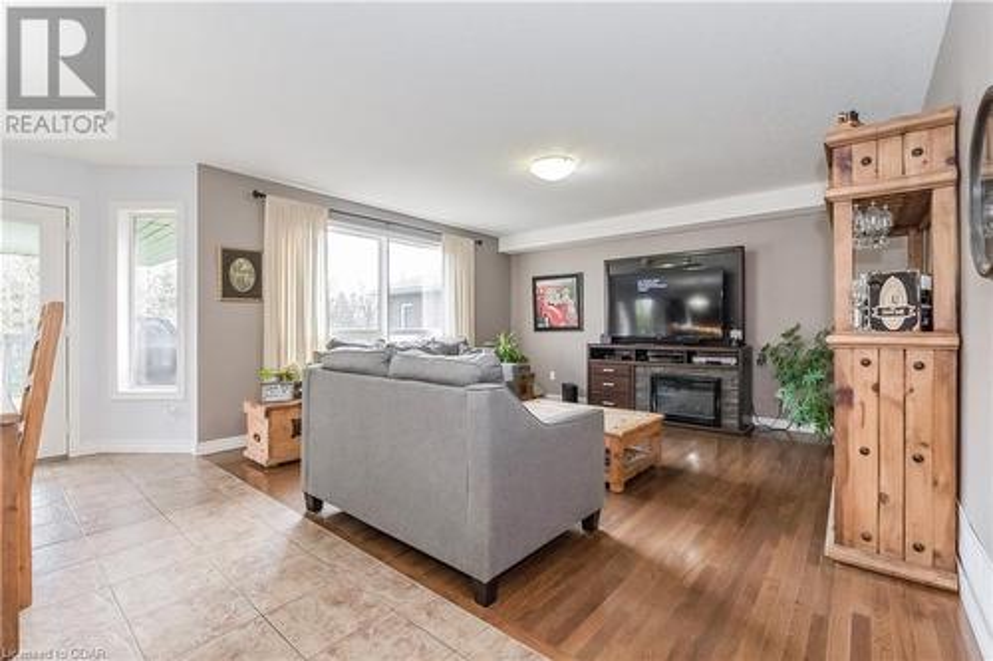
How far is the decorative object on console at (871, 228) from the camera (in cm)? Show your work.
Edges: (874, 201), (874, 249)
Physical size ≈ 23.5 cm
Size in pixels = 249 - 201 = 48 px
Focal length ≈ 450 px
Depth = focal length × physical size / size in pixels = 450 × 23.5 / 48 = 220.3 cm
